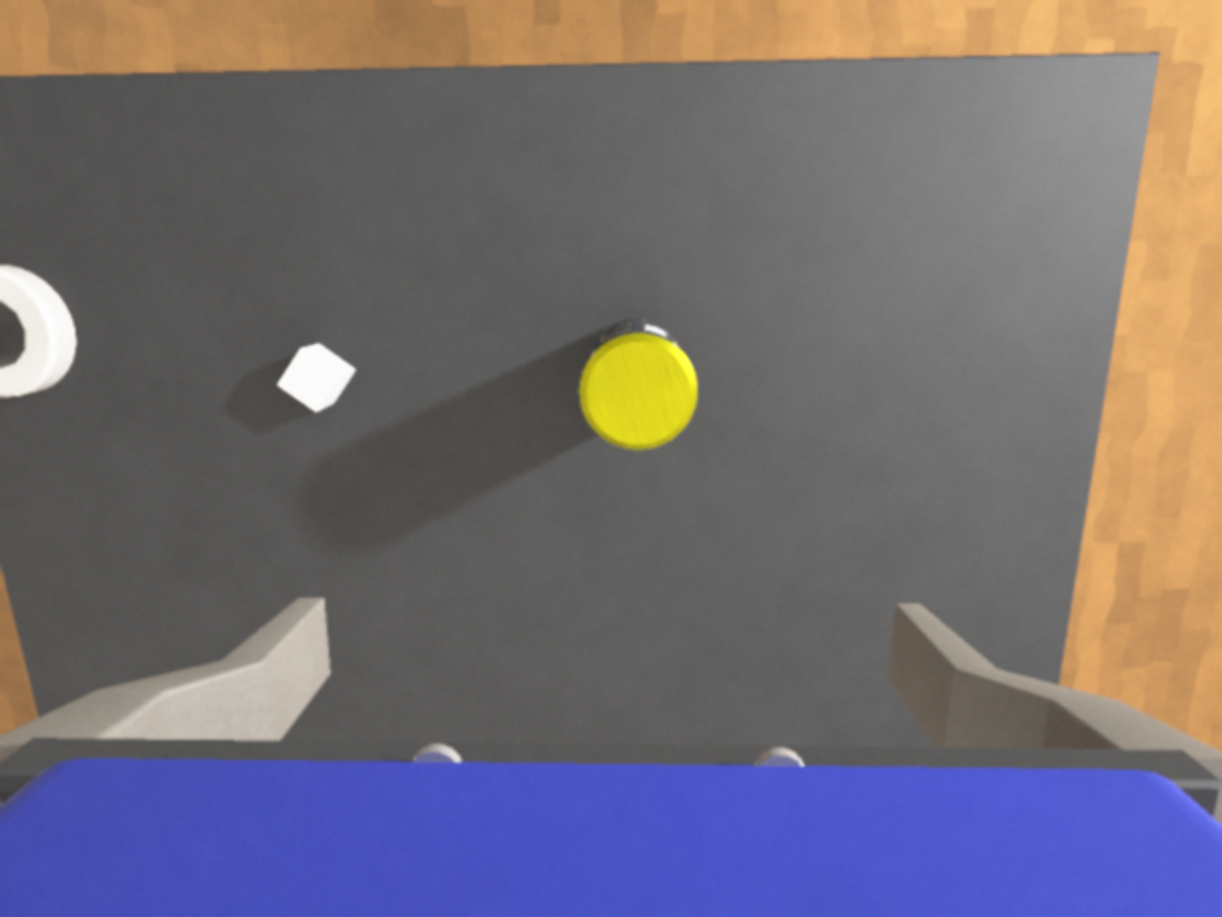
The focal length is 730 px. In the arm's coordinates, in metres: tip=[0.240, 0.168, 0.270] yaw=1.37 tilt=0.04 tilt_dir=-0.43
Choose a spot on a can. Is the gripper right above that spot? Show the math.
Can: at (638, 384)
Going straight down, the gripper lands at: (616, 381)
Gap right in the image ≈ 0.012 m
Gap up in the image ≈ -0.003 m
Image right, in the arm's axes = (cos(yaw), sin(yaw)) = (cos(1.37), sin(1.37)) = (0.199, 0.980)
Image up, in the arm's axes = (-sin(yaw), cos(yaw)) = (-0.980, 0.199)
Move = gap right * image right + gap up * image up = 0.012 * (0.199, 0.980) + (-0.003) * (-0.980, 0.199) = (0.005, 0.011) m
Goal = tip + move = (0.240, 0.168) + (0.005, 0.011) = (0.245, 0.179) m
Distance to move = sqrt(0.005^2 + 0.011^2) = 0.012 m
Lined up (within 0.02 m)? 0.012 < 0.02, so yes
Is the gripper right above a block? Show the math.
Block: at (316, 377)
Going straight down, the gripper lands at: (616, 381)
Gap right in the image ≈ -0.205 m
Gap up in the image ≈ -0.015 m
Image right, in the arm's axes = (cos(yaw), sin(yaw)) = (cos(1.37), sin(1.37)) = (0.199, 0.980)
Image up, in the arm's axes = (-sin(yaw), cos(yaw)) = (-0.980, 0.199)
Move = gap right * image right + gap up * image up = -0.205 * (0.199, 0.980) + (-0.015) * (-0.980, 0.199) = (-0.026, -0.204) m
Goal = tip + move = (0.240, 0.168) + (-0.026, -0.204) = (0.214, -0.036) m
Distance to move = sqrt((-0.026)^2 + (-0.204)^2) = 0.206 m
Lined up (within 0.02 m)? 0.206 >= 0.02, so no
